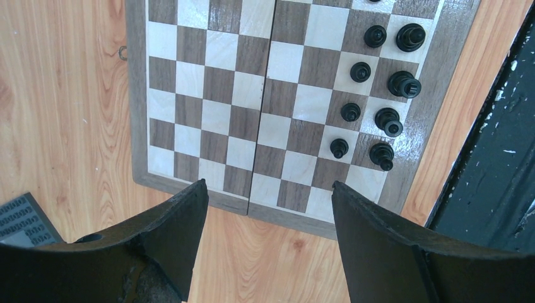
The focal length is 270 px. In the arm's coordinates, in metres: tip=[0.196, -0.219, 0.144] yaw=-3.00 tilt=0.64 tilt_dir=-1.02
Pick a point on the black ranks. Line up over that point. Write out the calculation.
Black ranks: pixel (388, 120)
Spot straight below the gripper: (304, 138)
Offset right in the image ≈ 0.065 m
Offset up in the image ≈ 0.026 m
Image right, in the arm's axes = (cos(yaw), sin(yaw)) = (cos(-3.00), sin(-3.00)) = (-0.990, -0.141)
Image up, in the arm's axes = (-sin(yaw), cos(yaw)) = (0.141, -0.990)
Move = offset right × image right + offset up × image up = 0.065 × (-0.990, -0.141) + 0.026 × (0.141, -0.990) = (-0.061, -0.035) m
Goal = tip + move = (0.196, -0.219) + (-0.061, -0.035) = (0.135, -0.254) m
Distance to move = √((-0.061)² + (-0.035)²) = 0.070 m
Lined up before moving (within 0.02 m)? 0.070 ≥ 0.02, so no
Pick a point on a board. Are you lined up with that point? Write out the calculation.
Board: pixel (209, 107)
Spot straight below the gripper: (304, 138)
Offset right in the image ≈ -0.093 m
Offset up in the image ≈ 0.023 m
Image right, in the arm's axes = (cos(yaw), sin(yaw)) = (cos(-3.00), sin(-3.00)) = (-0.990, -0.141)
Image up, in the arm's axes = (-sin(yaw), cos(yaw)) = (0.141, -0.990)
Move = offset right × image right + offset up × image up = -0.093 × (-0.990, -0.141) + 0.023 × (0.141, -0.990) = (0.095, -0.010) m
Goal = tip + move = (0.196, -0.219) + (0.095, -0.010) = (0.291, -0.229) m
Distance to move = √(0.095² + (-0.010)²) = 0.096 m
Lined up (within 0.02 m)? 0.096 ≥ 0.02, so no
